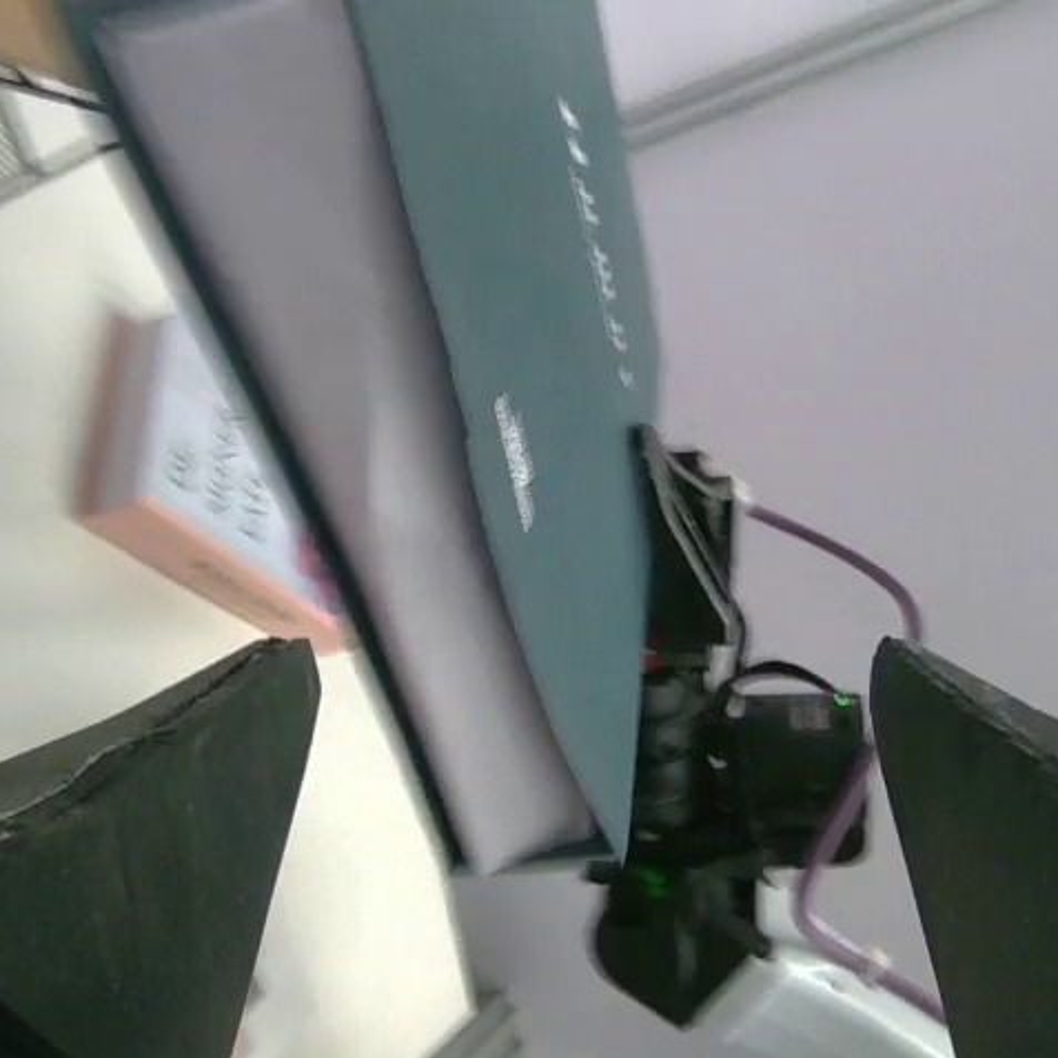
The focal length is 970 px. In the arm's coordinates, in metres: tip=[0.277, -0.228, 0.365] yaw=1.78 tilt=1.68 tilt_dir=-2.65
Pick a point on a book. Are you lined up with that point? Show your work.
Book: at (533, 336)
Where the gripper would land if lowered vertically: left of the picture
Error right in the picture ≈ -0.029 m (measured in the arm's xy plane; from this camera angle, the point appears right of the landing spot)
Error up in the picture ≈ 0.072 m
Picture right, in the arm's axes = (cos(yaw), sin(yaw)) = (cos(1.78), sin(1.78)) = (-0.208, 0.978)
Picture up, in the arm's axes = (-sin(yaw), cos(yaw)) = (-0.978, -0.208)
Move = error right × picture right + error up × picture up = -0.029 × (-0.208, 0.978) + 0.072 × (-0.978, -0.208) = (-0.064, -0.043) m
Goal = tip + move = (0.277, -0.228) + (-0.064, -0.043) = (0.213, -0.271) m
Length of the move = √((-0.064)² + (-0.043)²) = 0.077 m
Lined up (within 0.02 m)? 0.077 ≥ 0.02, so no
